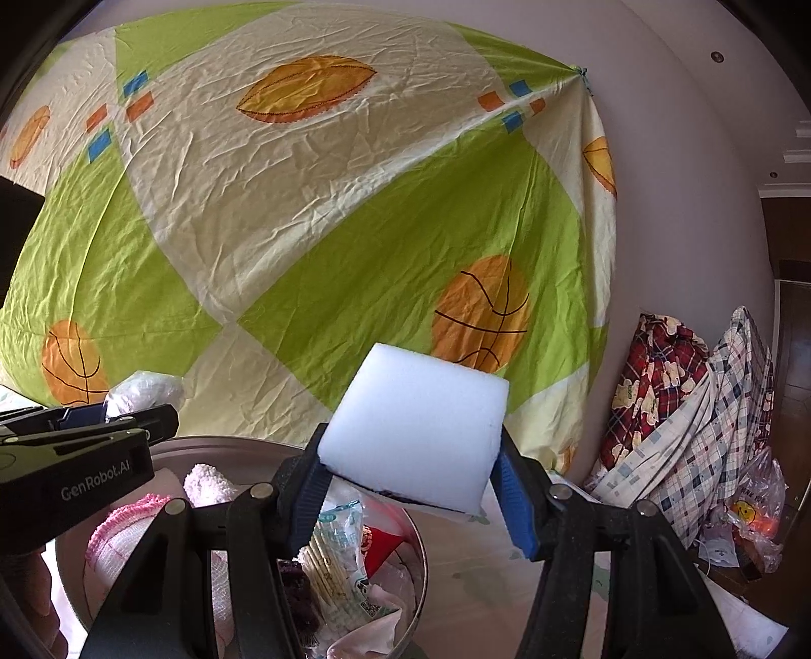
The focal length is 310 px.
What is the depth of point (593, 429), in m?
0.504
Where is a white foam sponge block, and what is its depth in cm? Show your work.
Location: (415, 426)
Edges: (339, 404), (497, 452)
Apparent size = √((497 − 339)² + (452 − 404)²) = 165 px
Physical size ≈ 5.7 cm
Depth = focal length × physical size ÷ apparent size = 310 × 5.7 ÷ 165 = 10.7 cm
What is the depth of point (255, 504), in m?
0.067
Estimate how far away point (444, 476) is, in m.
0.092
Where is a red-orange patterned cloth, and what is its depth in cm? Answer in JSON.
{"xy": [665, 364], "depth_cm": 46.6}
